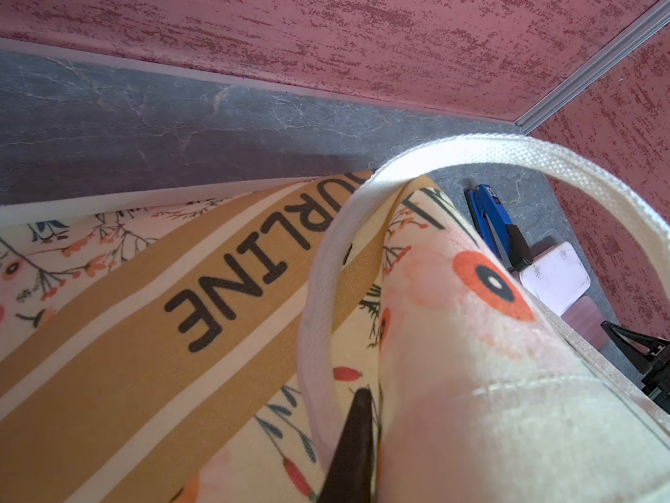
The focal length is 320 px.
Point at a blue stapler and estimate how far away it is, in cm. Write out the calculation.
Pixel: (486, 208)
Edge pixels: (471, 189), (523, 268)
Size in the image = √((523 - 471)² + (268 - 189)²) = 95 px
Real size ≈ 14.7 cm
Distance from the camera = focal length · real size / size in the image = 320 · 14.7 / 95 = 49.5 cm
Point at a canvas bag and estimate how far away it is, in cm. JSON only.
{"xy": [515, 421], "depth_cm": 6.7}
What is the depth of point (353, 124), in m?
0.481
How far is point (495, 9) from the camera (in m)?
0.468
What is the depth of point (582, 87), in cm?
71.8
